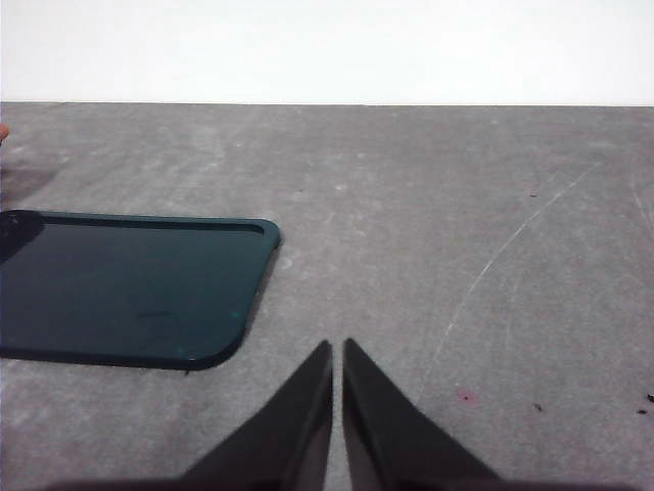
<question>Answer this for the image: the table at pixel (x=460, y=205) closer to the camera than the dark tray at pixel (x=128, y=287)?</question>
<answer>no</answer>
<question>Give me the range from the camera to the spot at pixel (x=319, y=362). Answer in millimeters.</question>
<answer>106 mm</answer>
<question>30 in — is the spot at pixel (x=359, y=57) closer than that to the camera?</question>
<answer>yes</answer>
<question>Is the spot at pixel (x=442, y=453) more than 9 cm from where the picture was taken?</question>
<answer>no</answer>
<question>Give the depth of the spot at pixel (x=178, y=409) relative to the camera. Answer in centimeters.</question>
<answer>25 cm</answer>
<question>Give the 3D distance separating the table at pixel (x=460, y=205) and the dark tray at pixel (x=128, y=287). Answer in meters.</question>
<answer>0.29 m</answer>
